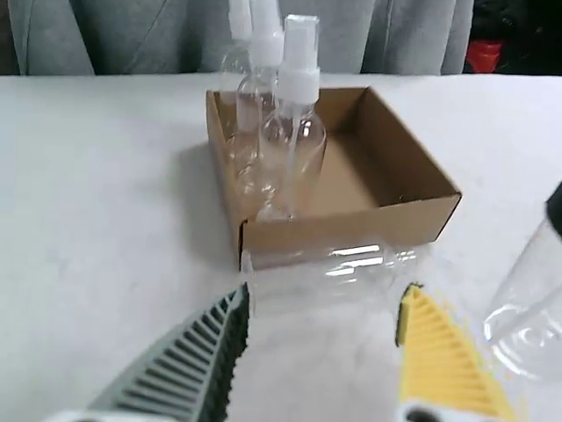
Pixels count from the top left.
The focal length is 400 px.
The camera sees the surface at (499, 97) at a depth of 47.4 cm.
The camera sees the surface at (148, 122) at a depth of 37.3 cm.
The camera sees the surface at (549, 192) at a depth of 35.7 cm.
